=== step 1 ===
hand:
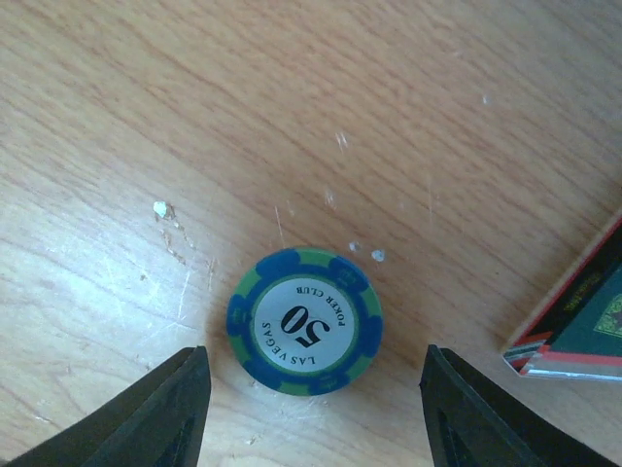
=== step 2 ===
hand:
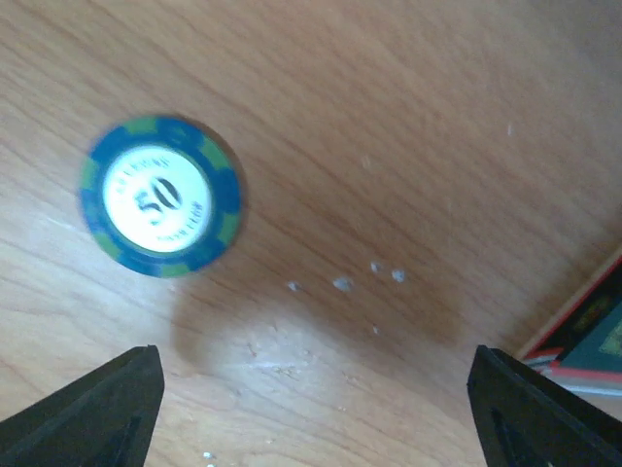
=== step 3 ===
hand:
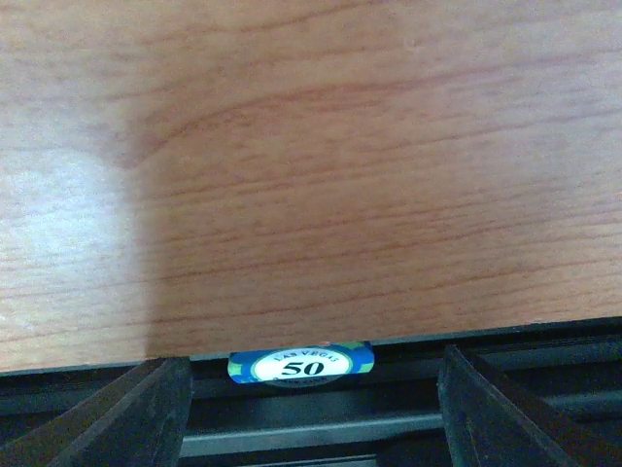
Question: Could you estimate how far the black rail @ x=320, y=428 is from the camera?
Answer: 102 mm

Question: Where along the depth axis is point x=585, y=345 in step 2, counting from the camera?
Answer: 99 mm

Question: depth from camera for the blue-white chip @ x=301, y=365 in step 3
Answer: 99 mm

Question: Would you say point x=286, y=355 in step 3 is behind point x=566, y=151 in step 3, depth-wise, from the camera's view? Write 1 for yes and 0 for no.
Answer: 1

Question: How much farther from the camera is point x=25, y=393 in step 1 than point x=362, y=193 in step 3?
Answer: 39 mm

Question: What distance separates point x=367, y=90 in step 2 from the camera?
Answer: 89 mm

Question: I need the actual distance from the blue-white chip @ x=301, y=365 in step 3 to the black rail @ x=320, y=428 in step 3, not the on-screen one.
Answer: 19 mm

